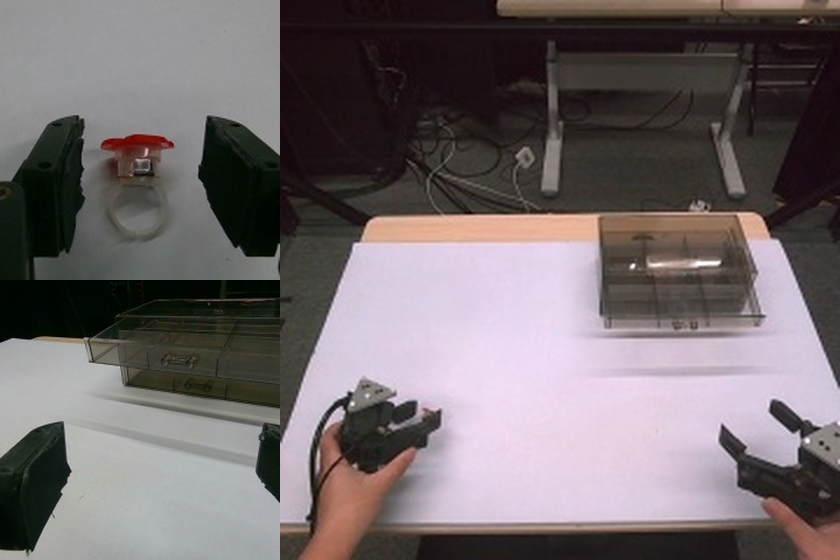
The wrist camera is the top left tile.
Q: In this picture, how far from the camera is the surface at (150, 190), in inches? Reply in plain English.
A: From the lens, the surface at (150, 190) is about 4.6 in away.
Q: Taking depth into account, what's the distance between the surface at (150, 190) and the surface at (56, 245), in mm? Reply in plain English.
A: The vector from the surface at (150, 190) to the surface at (56, 245) has a length of 51 mm.
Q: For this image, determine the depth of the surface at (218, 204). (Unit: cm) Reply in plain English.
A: In camera coordinates, the surface at (218, 204) has a depth of 9.1 cm.
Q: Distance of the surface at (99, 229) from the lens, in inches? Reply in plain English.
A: From the viewpoint of this photo, the surface at (99, 229) is 4.1 in away.
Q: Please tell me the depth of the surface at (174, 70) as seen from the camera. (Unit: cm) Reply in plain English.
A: From the viewpoint of this photo, the surface at (174, 70) is 14.9 cm away.
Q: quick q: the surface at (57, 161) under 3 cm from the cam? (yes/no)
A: no
